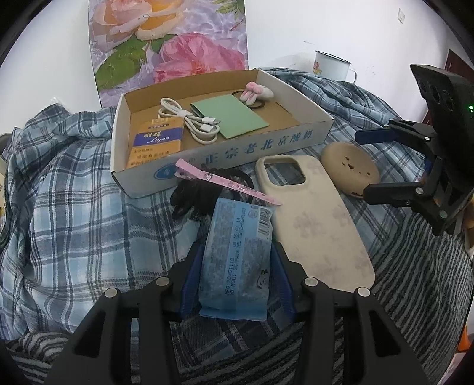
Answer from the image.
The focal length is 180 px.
Operator: Which one's nearer, the box located at column 292, row 134 or the beige phone case located at column 315, row 229?
Robot: The beige phone case sits closer.
Operator: Work out which of the enamel mug located at column 328, row 66 and the blue plastic packet located at column 236, row 259 is closer to the camera.
Robot: The blue plastic packet is in front.
Operator: To grasp the blue plastic packet located at column 236, row 259, what opening width is needed?
Robot: It's about 4.1 cm across.
